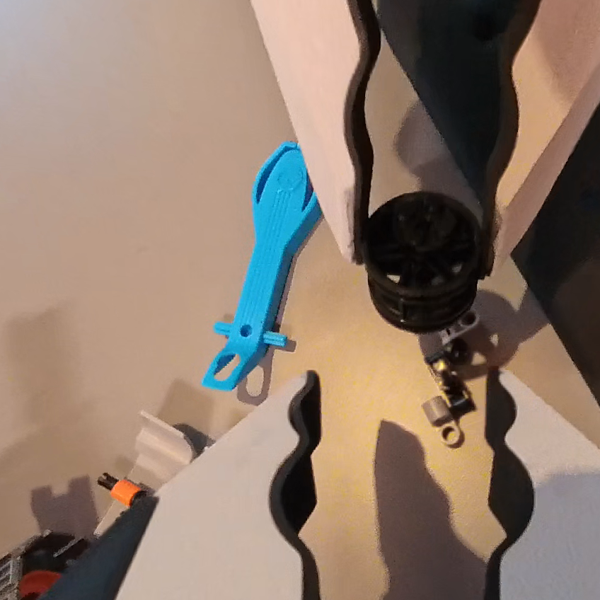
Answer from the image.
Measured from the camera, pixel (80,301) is 25.2 centimetres away.
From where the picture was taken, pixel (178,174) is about 25.5 centimetres away.
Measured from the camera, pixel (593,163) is 18.1 centimetres away.
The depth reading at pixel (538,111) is 12.1 centimetres.
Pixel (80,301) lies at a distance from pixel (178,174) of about 6.4 centimetres.
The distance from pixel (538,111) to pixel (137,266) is 17.1 centimetres.
